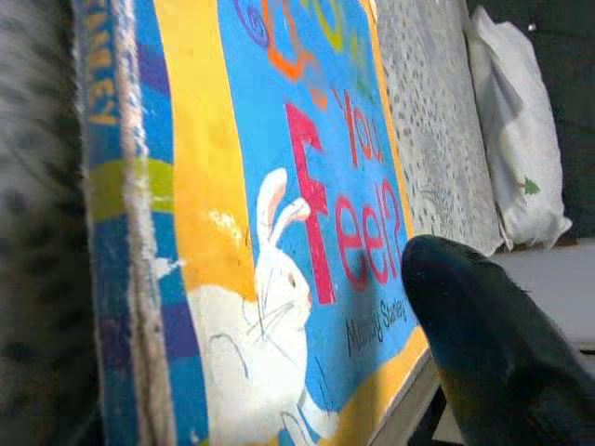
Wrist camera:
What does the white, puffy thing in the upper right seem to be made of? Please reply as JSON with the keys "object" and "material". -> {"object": "white puffy thing", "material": "fabric"}
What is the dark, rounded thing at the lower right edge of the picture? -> Probably a gripper finger
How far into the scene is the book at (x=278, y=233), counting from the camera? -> About 82mm
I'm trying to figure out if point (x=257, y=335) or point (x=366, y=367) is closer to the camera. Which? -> Point (x=257, y=335)
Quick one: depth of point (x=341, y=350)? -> About 95mm
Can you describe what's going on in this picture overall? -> A worn, colorful children's book fills much of a tilted close-up view, with a white rabbit and the words "You Feel?" on its cover. It is on or against a pale surface with dark speckles, and a dark gripper finger reaches in from the lower right. A white, pillow-like item lies in the background.
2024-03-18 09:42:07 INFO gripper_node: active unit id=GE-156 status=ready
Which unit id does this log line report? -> The log line reports the unit id GE-156.
